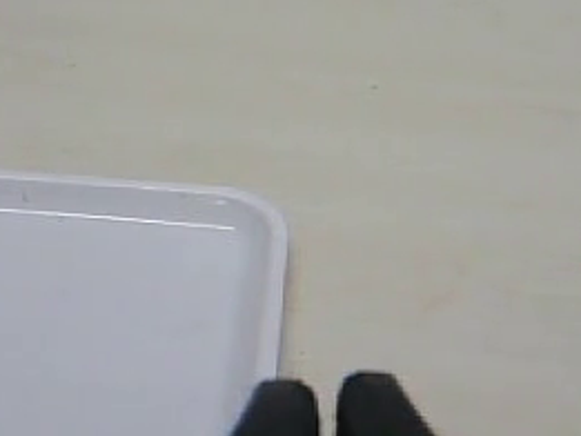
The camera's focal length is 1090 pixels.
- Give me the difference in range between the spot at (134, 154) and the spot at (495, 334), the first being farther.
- 0.090 metres
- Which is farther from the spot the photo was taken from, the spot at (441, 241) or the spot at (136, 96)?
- the spot at (136, 96)
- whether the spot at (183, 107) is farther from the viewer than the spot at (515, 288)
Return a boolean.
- true
